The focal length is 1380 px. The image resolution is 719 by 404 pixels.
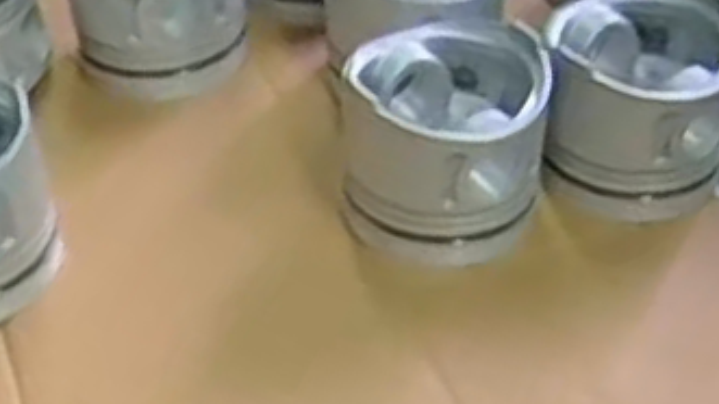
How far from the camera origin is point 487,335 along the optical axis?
676mm

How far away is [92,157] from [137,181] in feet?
0.098

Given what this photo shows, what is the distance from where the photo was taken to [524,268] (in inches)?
28.01

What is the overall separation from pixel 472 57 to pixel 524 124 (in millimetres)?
74

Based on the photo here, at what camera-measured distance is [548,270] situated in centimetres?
71.1

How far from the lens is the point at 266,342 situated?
0.670 m

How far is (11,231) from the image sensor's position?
66.0 cm

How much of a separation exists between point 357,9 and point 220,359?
27.4 centimetres

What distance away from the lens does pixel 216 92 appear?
82.1 cm

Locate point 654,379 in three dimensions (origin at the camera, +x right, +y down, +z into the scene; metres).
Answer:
(0.142, 0.085, 0.656)

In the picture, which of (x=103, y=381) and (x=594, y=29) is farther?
(x=594, y=29)

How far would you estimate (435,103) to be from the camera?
740 millimetres

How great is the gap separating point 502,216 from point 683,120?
10.4cm

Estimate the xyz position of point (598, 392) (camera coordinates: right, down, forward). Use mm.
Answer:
(113, 90, 649)

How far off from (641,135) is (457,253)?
111 mm

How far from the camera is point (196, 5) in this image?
2.627 ft

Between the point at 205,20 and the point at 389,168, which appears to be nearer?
the point at 389,168

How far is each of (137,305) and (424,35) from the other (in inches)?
8.01

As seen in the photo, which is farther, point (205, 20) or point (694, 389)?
point (205, 20)

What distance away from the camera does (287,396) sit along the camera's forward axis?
63.9cm

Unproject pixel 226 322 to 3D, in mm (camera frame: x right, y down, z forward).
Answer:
(-66, 60, 687)
